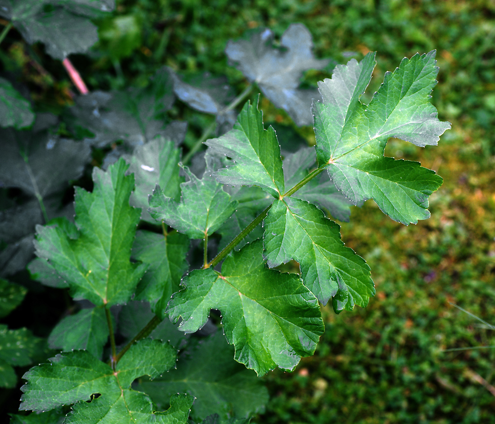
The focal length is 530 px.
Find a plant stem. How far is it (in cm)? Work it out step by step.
Pixel: (258, 221)
Opposite edges: (203, 267), (324, 167)
Size in pixels = √((324 - 203)² + (267 - 167)²) = 157 px
Physical size ≈ 9.2 cm
Depth = focal length × physical size / size in pixels = 530 × 9.2 / 157 = 31.1 cm
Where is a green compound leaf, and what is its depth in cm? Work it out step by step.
Pixel: (372, 132)
Opposite edges: (370, 53), (390, 216)
Size in pixels = √((390 - 370)² + (216 - 53)²) = 164 px
Physical size ≈ 9.3 cm
Depth = focal length × physical size / size in pixels = 530 × 9.3 / 164 = 30.1 cm
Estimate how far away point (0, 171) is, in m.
0.448
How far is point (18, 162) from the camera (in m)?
0.454
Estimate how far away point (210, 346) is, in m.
0.407
